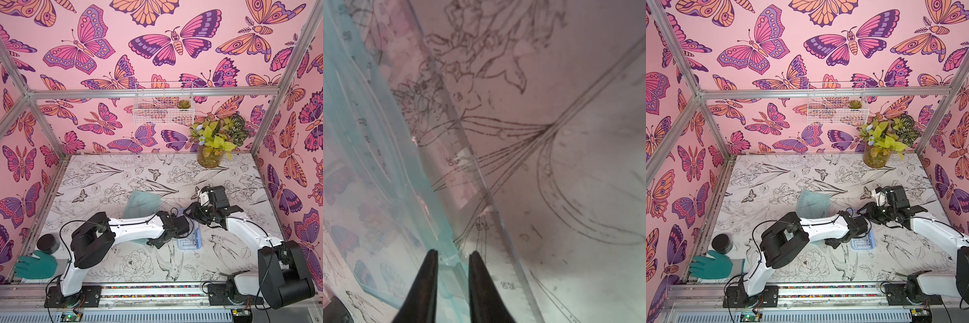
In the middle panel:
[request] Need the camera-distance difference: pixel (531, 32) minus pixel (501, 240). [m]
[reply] -0.038 metres.
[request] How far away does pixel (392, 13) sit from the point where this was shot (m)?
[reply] 0.078 metres.
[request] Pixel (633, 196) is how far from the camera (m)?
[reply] 0.073 metres.
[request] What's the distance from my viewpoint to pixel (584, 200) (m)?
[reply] 0.079 metres.
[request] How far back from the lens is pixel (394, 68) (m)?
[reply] 0.088 metres.
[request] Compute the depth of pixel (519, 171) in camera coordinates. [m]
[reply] 0.084 metres.
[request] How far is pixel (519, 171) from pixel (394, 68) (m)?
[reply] 0.079 metres.
